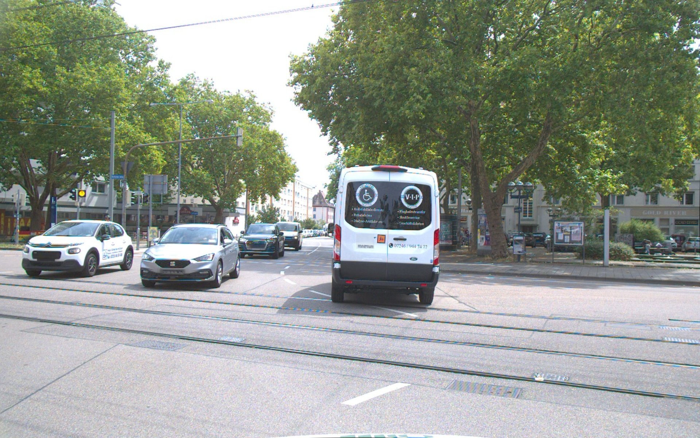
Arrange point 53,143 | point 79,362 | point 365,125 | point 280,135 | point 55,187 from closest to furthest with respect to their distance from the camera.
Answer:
point 79,362
point 365,125
point 53,143
point 55,187
point 280,135

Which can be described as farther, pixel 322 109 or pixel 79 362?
pixel 322 109

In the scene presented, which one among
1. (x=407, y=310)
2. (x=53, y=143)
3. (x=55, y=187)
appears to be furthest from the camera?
(x=55, y=187)

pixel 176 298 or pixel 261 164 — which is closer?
pixel 176 298

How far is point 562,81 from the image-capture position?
25.1m

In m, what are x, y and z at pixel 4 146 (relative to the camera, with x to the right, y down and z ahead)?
(-25.26, -4.72, 42.36)

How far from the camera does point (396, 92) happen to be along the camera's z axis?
83.8 feet

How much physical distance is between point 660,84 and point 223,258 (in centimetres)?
1909

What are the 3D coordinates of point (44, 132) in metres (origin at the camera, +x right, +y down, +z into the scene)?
(-24.61, -6.27, 46.59)

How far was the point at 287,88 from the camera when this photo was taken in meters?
30.7

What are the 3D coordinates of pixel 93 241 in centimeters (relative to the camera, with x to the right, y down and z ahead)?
(-717, 69, 1611)

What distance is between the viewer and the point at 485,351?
7.10 m

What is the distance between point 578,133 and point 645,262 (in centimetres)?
1132

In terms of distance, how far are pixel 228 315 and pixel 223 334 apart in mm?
1619

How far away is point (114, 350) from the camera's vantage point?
690 centimetres

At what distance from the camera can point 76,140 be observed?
4438 cm

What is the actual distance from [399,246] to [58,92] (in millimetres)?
40706

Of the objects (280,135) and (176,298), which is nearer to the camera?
(176,298)

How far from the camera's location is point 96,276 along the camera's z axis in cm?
1613

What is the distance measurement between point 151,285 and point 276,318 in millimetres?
5918

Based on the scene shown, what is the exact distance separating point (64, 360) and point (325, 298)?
20.8 ft

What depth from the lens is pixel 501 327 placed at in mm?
8917

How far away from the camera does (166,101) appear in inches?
1940
